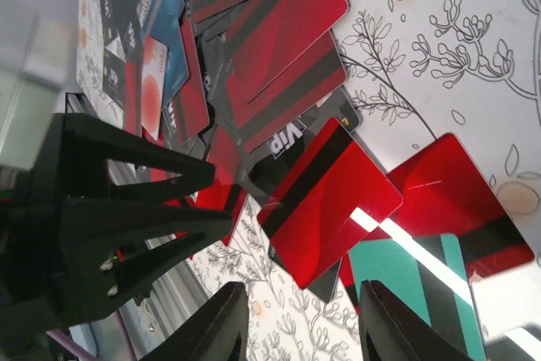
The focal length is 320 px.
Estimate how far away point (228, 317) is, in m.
0.075
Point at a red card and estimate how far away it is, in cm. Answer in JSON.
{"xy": [336, 183], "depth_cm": 16.0}
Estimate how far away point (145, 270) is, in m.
0.162
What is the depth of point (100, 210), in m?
0.129
